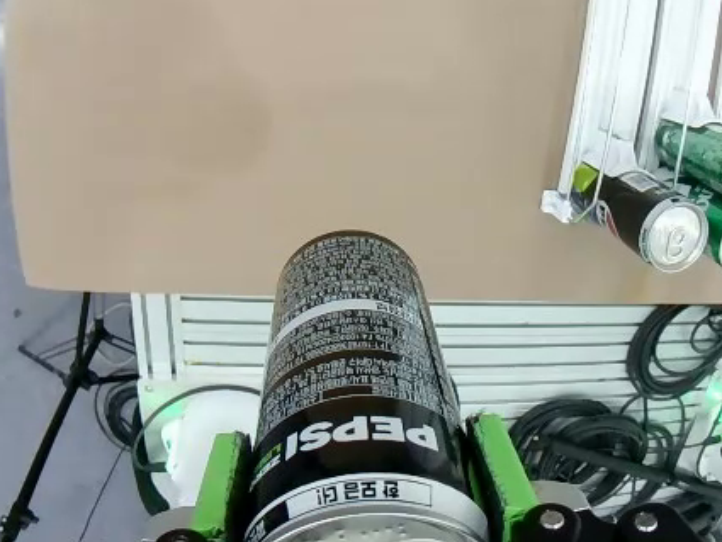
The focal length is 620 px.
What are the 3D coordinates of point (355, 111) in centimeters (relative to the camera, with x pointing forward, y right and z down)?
(49.0, -0.4, -13.0)

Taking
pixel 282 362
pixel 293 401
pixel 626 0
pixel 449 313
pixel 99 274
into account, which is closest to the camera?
pixel 293 401

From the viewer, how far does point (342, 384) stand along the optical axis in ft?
0.453

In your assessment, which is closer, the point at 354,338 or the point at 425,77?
the point at 354,338

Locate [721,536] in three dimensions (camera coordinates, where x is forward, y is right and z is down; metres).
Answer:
(1.013, 0.722, 0.536)

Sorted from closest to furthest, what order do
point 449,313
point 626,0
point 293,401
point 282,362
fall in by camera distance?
point 293,401
point 282,362
point 626,0
point 449,313

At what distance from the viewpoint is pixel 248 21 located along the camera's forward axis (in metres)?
0.451

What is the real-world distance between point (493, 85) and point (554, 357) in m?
0.436

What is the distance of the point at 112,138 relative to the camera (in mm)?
477

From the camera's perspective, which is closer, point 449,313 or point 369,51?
point 369,51

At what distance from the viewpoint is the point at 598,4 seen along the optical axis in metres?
0.460

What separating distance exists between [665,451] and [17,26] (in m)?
1.029

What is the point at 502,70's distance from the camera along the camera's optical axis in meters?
0.486

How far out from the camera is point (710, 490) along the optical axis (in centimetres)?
91.7

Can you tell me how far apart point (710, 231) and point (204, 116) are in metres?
0.415

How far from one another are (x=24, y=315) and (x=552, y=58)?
1.493m

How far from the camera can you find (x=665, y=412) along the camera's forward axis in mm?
862

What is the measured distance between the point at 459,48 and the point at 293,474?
0.432 m

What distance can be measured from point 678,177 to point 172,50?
0.439m

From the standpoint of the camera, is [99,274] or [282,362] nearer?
[282,362]

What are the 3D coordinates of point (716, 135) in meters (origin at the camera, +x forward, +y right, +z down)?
(0.432, 0.285, -0.110)

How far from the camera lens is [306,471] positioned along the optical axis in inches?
4.57

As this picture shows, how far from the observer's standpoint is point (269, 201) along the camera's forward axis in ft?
1.687
